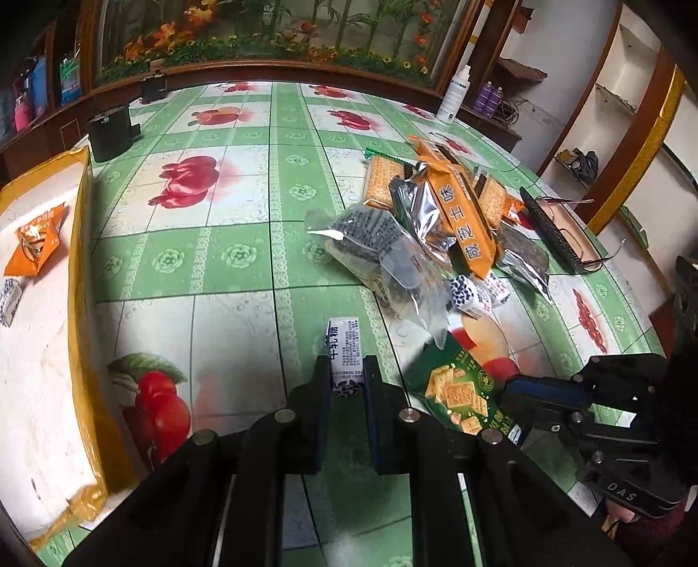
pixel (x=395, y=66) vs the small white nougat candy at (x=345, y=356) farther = pixel (x=395, y=66)
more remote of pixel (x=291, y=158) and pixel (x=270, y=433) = pixel (x=291, y=158)
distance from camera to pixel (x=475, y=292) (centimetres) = 16
